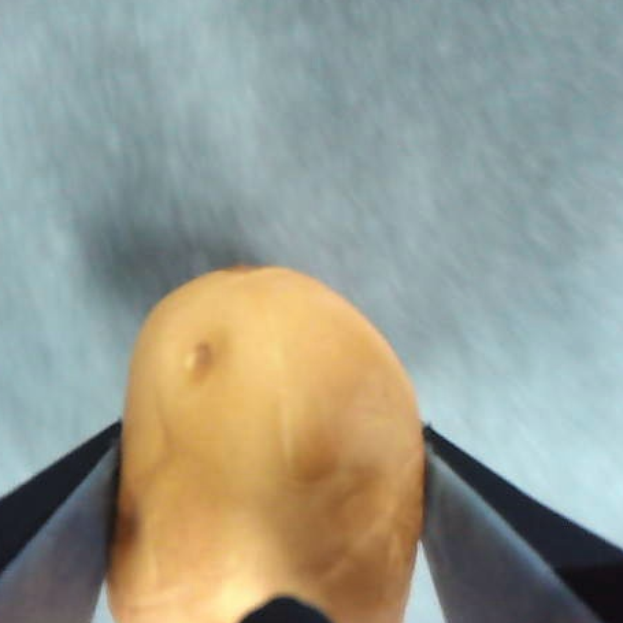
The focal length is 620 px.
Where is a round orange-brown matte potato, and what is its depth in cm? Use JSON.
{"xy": [273, 471], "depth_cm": 9.0}
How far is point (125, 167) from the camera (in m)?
0.152
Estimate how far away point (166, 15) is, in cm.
14.6
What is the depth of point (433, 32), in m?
0.143
